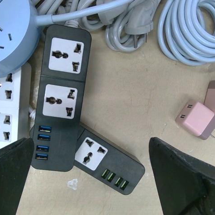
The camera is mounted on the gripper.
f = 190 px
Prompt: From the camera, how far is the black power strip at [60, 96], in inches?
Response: 8.2

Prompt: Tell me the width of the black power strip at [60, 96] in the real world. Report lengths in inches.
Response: 1.9

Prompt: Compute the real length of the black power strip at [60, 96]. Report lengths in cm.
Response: 15.7

